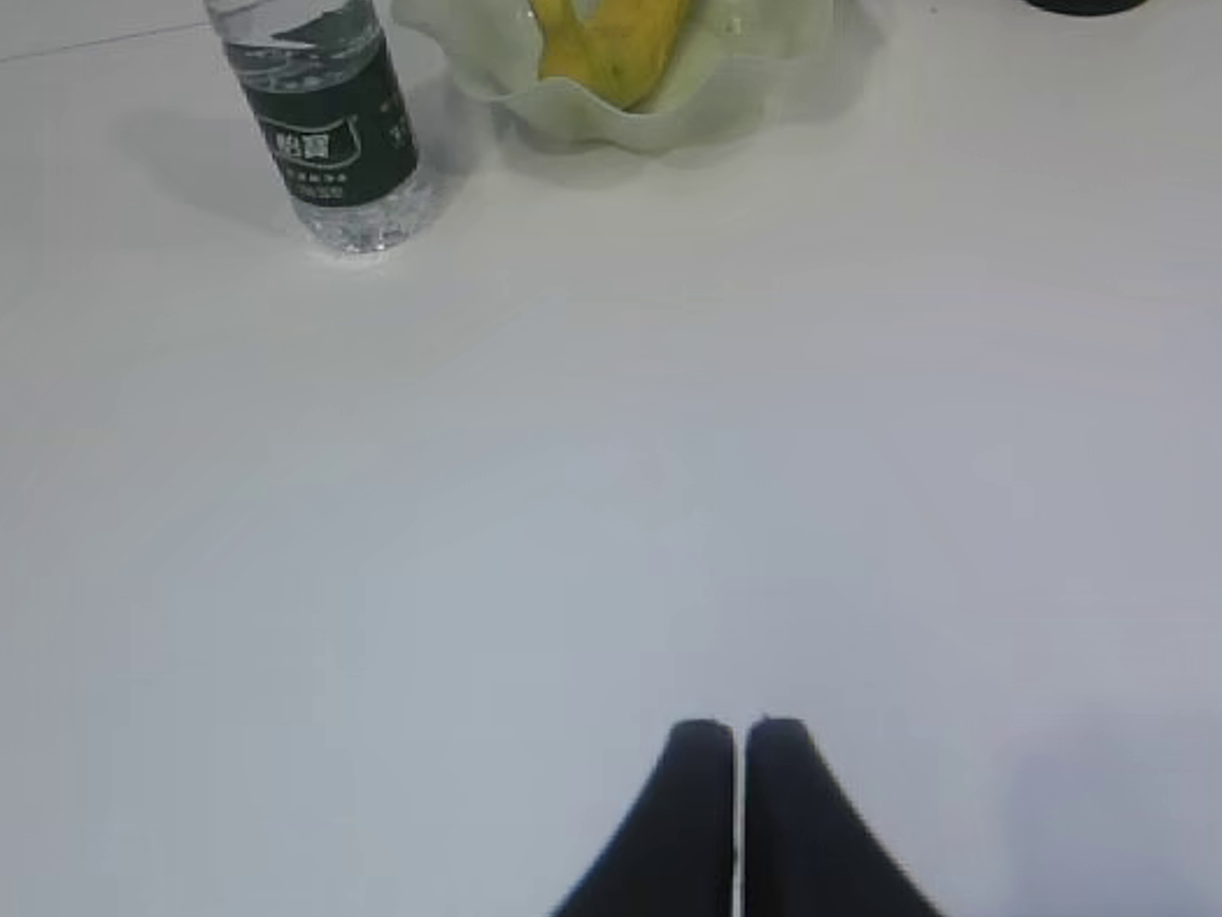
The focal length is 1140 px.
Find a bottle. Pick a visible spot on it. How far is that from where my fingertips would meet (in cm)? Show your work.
Where the fingertips would meet: at (738, 802), depth ≈ 12.0 cm
Bottle: at (303, 40), depth ≈ 43.1 cm
Forward = object depth - fingertip depth = 43.1 - 12.0 = 31.1 cm
Right of the fingertips ≈ -15.6 cm
Down from the fingertips ≈ -20.4 cm
Total distance = √(forward² + right² + down²) = √(31.1² + (-15.6)² + (-20.4)²) = 40.3 cm
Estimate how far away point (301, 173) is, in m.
0.47
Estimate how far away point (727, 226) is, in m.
0.50
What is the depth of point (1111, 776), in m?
0.34
